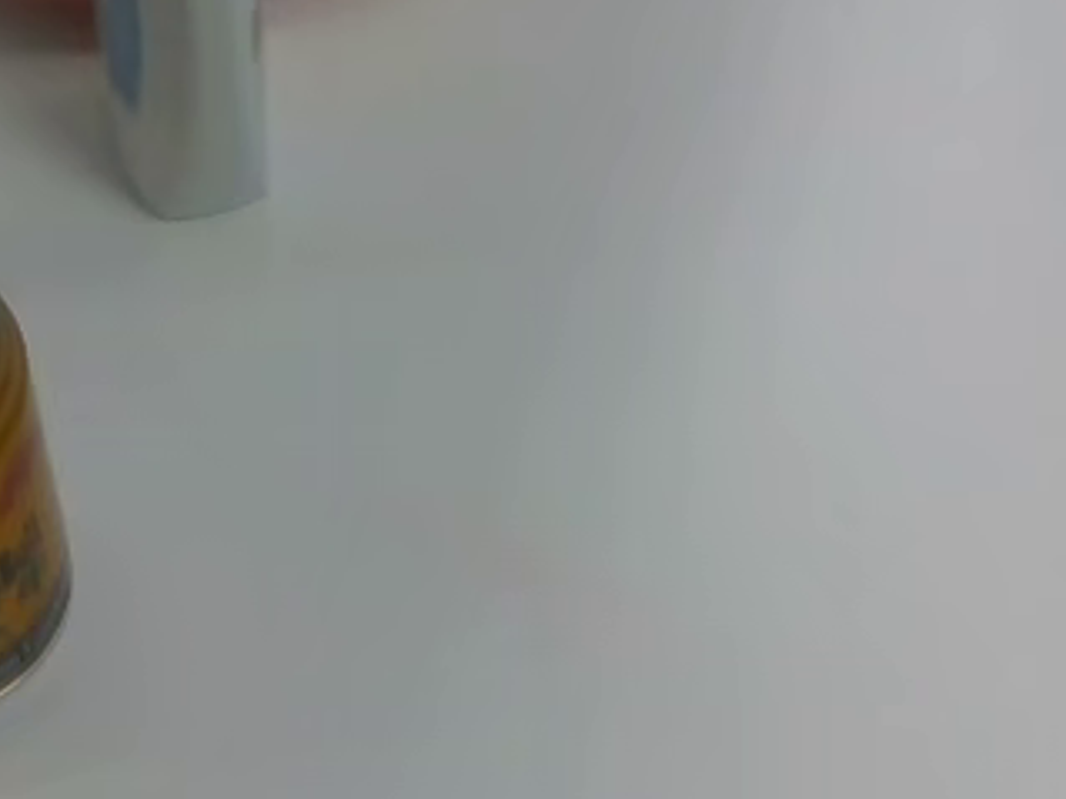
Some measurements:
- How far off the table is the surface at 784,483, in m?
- The surface at 784,483 is 0.000 m above the table.
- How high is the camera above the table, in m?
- The camera is 0.352 m above the table.
